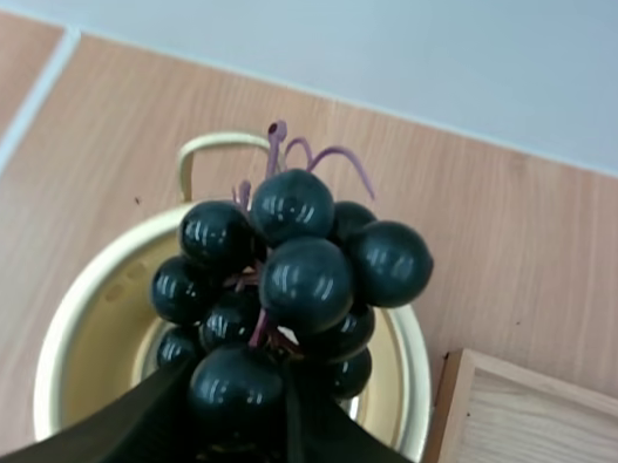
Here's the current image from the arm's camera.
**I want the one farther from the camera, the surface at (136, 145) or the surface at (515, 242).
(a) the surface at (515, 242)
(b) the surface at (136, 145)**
b

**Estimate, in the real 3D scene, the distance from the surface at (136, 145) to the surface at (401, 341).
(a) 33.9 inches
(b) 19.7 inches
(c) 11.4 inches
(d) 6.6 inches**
c

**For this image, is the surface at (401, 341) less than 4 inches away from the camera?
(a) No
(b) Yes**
a

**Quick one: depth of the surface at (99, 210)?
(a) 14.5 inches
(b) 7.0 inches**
a

